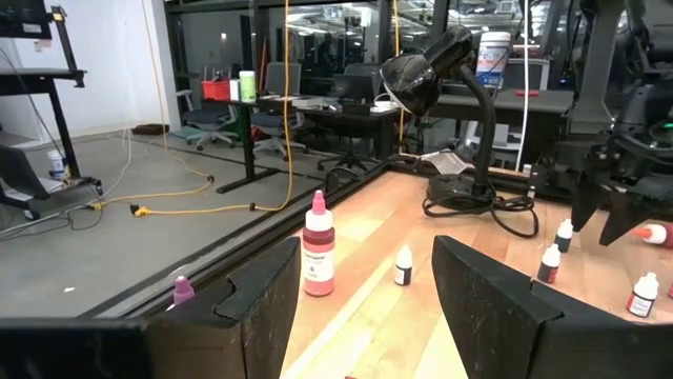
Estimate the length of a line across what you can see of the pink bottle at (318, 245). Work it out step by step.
Actual span: about 11.9 cm
Endpoints: (318, 191), (318, 296)
Span in pixels = 296 - 191 = 105 px
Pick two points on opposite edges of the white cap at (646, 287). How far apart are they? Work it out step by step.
Actual span: about 2.7 cm
Endpoints: (642, 297), (654, 273)
Span in pixels = sqrt((654 - 642)^2 + (297 - 273)^2) = 27 px
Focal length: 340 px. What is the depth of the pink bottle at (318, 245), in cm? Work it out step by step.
Distance from the camera = focal length * actual span / span in pixels = 340 * 11.9 / 105 = 38.5 cm
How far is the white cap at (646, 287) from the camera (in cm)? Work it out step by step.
Distance from the camera = focal length * actual span / span in pixels = 340 * 2.7 / 27 = 34.0 cm
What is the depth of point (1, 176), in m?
2.399
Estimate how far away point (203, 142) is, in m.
4.344
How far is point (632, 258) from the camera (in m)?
0.473
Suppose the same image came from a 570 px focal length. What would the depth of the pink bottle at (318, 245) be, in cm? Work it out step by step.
Distance from the camera = focal length * actual span / span in pixels = 570 * 11.9 / 105 = 64.6 cm
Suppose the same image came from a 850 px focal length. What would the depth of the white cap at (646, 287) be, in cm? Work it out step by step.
Distance from the camera = focal length * actual span / span in pixels = 850 * 2.7 / 27 = 85.0 cm
